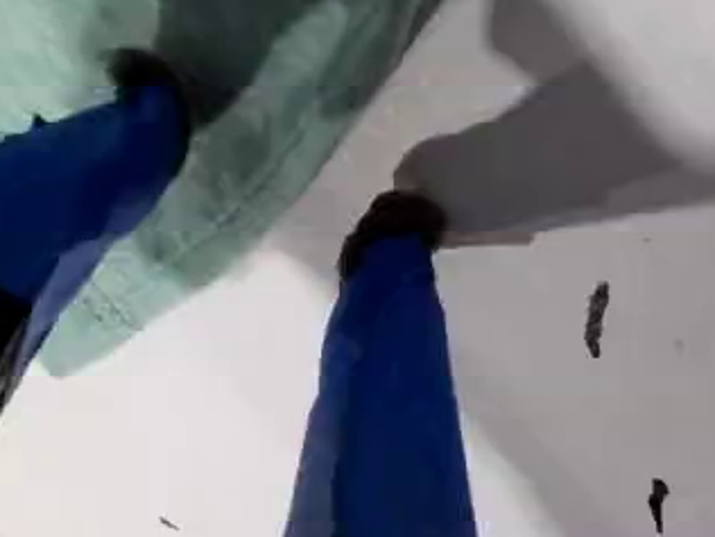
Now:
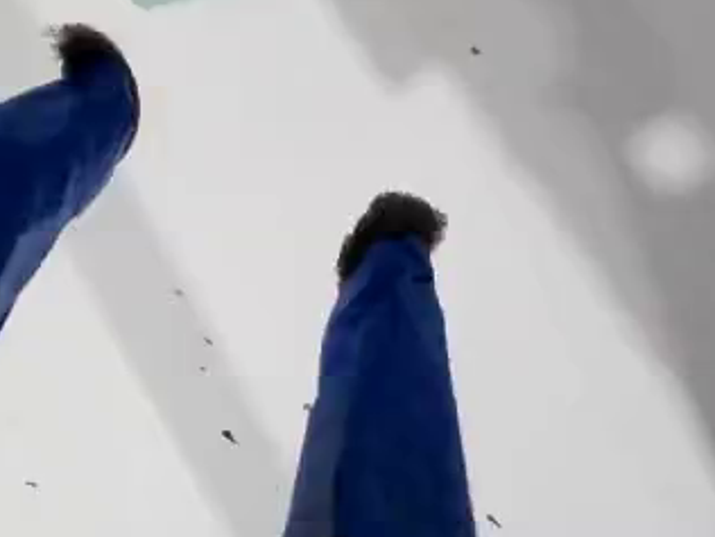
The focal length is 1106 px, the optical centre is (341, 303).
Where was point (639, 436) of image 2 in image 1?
[254, 389]
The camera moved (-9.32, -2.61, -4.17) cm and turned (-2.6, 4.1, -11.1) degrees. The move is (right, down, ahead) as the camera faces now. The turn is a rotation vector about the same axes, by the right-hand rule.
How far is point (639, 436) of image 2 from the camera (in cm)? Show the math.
Match in image 1: (254, 389)
Lens distortion: small
With the camera's turn undone = (254, 389) rotated by (2.6, -4.1, 11.1) degrees = (164, 313)
Disparity in x = 164 - 639 = -475 px
Pixels from centre = 164 - 341 = -177 px
Depth = (focal length · move right - pixels from centre · move ahead) / disparity = (1106 · (-9.32) - (-177) · (-4.17)) / (-475) = (-10307.92 - 738.09) / (-475) = -11046.01 / (-475) = 23.3 cm
